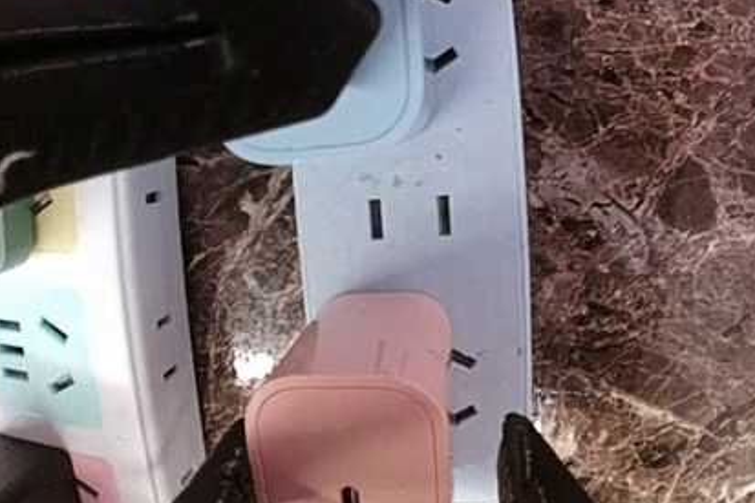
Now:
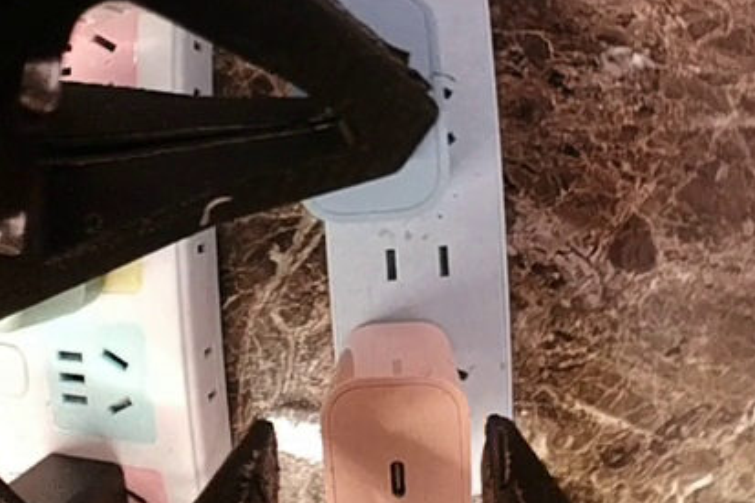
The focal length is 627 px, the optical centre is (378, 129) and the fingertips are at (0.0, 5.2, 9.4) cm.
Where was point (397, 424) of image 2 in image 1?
[349, 438]
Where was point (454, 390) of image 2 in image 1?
[424, 396]
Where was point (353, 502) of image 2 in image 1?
out of view
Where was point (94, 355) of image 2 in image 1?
[31, 325]
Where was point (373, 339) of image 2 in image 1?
[350, 314]
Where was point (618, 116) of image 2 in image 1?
[670, 34]
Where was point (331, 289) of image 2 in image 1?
[302, 250]
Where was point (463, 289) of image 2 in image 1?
[469, 252]
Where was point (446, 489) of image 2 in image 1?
out of view
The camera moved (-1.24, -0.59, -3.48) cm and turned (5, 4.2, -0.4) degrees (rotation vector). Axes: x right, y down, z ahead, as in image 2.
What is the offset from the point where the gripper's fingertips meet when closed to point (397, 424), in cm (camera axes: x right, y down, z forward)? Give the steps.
In image 1: (349, 438)
Lens distortion: significant, but it mostly cancels in the depth
With the camera's turn undone = (349, 438) rotated by (-5, -4.2, 0.4) degrees = (298, 511)
Parallax in x = 298 − 397 = -99 px
Pixels from centre = 298 − 378 = -80 px
Depth = (focal length × move right − pixels from centre × move ahead) ÷ parallax = (627 × (-1.24) − (-80) × (-3.48)) ÷ (-99) = (-777.48 − 278.4) ÷ (-99) = -1055.88 ÷ (-99) = 10.7 cm
Right of the camera ≈ 0.3 cm
Down from the camera ≈ 5.4 cm
From the fingertips = (right, down, depth) − fingertips = (0.3, 5.4, 10.7) − (0.0, 5.2, 9.4) = (0.3, 0.2, 1.3) cm
Between the fingers? maybe
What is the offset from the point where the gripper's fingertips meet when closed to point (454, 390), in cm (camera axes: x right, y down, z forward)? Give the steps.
In image 1: (424, 396)
Lens distortion: significant, but it mostly cancels in the depth
With the camera's turn undone = (424, 396) rotated by (-5, -4.2, 0.4) degrees = (377, 463)
Parallax in x = 377 − 454 = -77 px
Pixels from centre = 377 − 378 = -1 px
Depth = (focal length × move right − pixels from centre × move ahead) ÷ parallax = (627 × (-1.24) − (-1) × (-3.48)) ÷ (-77) = (-777.48 − 3.48) ÷ (-77) = -780.96 ÷ (-77) = 10.1 cm
Right of the camera ≈ 1.3 cm
Down from the camera ≈ 4.5 cm
From the fingertips = (right, down, depth) − fingertips = (1.3, 4.5, 10.1) − (0.0, 5.2, 9.4) = (1.3, -0.7, 0.7) cm
Between the fingers? maybe
